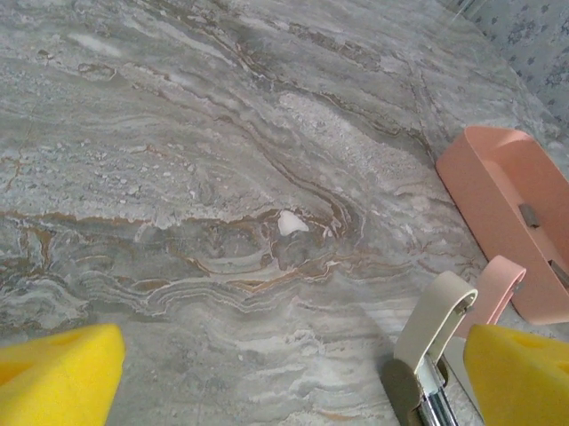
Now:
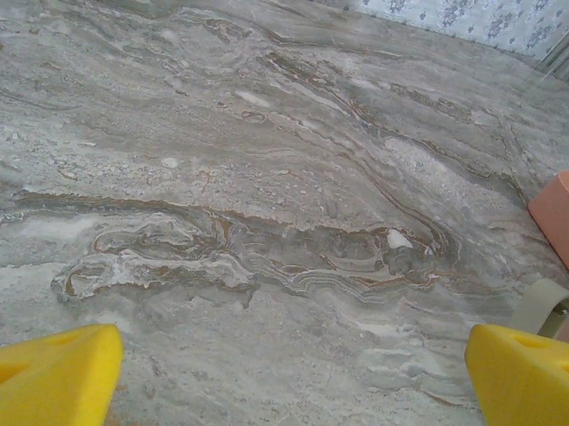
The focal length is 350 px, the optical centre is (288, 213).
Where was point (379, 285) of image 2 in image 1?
[265, 286]
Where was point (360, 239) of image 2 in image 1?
[243, 229]
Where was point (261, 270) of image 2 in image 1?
[101, 294]
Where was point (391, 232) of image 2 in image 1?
[283, 214]
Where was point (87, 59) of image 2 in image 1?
out of view
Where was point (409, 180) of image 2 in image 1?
[307, 145]
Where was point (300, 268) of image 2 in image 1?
[158, 282]
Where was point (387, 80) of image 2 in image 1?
[285, 18]
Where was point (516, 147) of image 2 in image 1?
[426, 97]
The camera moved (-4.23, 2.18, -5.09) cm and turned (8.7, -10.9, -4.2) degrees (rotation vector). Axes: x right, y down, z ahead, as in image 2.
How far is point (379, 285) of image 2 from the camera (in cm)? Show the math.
In image 1: (265, 286)
Lens distortion: small
Corrected for the turn = (265, 286) rotated by (-8.7, 10.9, 4.2) degrees = (325, 345)
Shift in y = 345 - 285 = 60 px
Pixels from centre = 345 - 213 = 132 px
Depth = (focal length · move down - pixels from centre · move ahead) / shift = (350 · 2.18 - 132 · (-5.09)) / 60 = (763 - (-671.88)) / 60 = 1434.88 / 60 = 23.9 cm
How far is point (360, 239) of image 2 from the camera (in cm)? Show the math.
In image 1: (243, 229)
Lens distortion: small
Corrected for the turn = (243, 229) rotated by (-8.7, 10.9, 4.2) degrees = (307, 282)
Shift in x = 307 - 360 = -53 px
Pixels from centre = 307 - 288 = 19 px
Depth = (focal length · move right - pixels from centre · move ahead) / shift = (350 · (-4.23) - 19 · (-5.09)) / (-53) = (-1480.5 - (-96.71)) / (-53) = -1383.79 / (-53) = 26.1 cm
